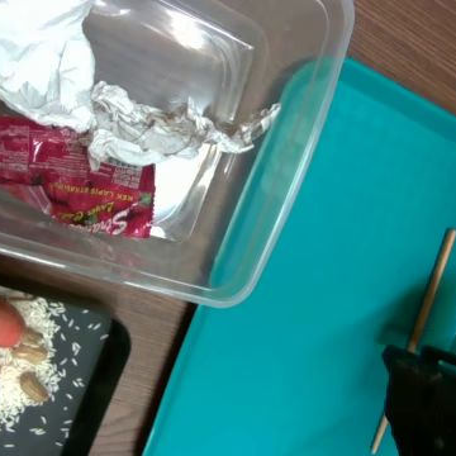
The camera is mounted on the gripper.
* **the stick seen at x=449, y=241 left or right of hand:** right
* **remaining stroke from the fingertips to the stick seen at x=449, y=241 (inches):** 11.0
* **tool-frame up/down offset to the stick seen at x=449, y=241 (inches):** down 4.4
